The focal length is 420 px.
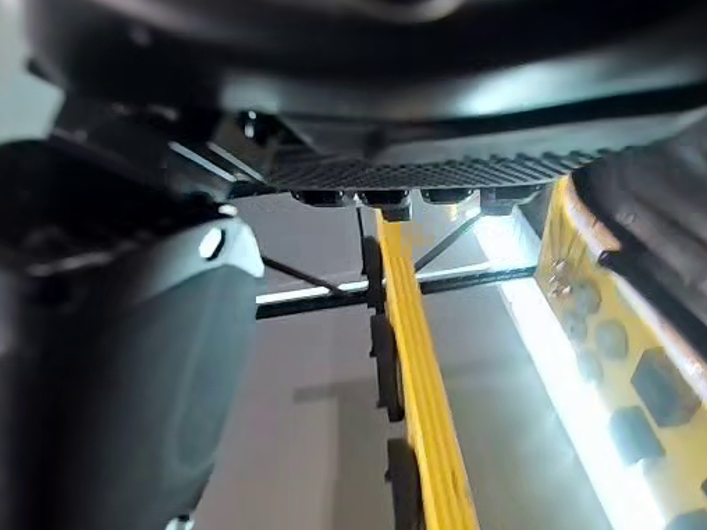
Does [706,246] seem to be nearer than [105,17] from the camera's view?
No

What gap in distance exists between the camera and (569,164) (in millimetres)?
68

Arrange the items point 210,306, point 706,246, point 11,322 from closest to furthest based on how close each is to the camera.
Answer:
1. point 11,322
2. point 210,306
3. point 706,246

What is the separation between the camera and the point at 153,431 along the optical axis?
0.07m

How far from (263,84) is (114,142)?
2.5 cm

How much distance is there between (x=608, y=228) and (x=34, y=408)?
0.37 m

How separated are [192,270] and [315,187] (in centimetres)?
3.1

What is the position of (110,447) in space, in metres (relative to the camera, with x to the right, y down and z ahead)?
(-0.033, 0.025, 0.058)

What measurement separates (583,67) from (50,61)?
0.06 meters

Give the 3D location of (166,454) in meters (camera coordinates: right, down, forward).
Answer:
(-0.032, 0.033, 0.072)

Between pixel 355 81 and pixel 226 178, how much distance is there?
0.119ft

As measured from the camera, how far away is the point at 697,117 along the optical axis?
0.05 m

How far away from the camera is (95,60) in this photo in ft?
0.17

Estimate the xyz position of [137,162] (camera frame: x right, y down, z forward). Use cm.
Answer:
(-3.1, -1.5, 6.3)

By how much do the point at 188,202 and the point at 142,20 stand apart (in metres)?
0.03

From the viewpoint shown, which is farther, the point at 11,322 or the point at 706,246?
the point at 706,246

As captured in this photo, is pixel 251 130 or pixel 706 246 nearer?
pixel 251 130

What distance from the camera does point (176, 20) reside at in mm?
47

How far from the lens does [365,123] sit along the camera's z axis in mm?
56

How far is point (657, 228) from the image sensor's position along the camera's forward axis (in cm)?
28.9

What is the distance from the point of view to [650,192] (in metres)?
0.29

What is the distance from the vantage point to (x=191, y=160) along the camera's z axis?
0.229 ft

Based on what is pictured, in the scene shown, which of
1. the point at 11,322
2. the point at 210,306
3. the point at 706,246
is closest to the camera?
the point at 11,322
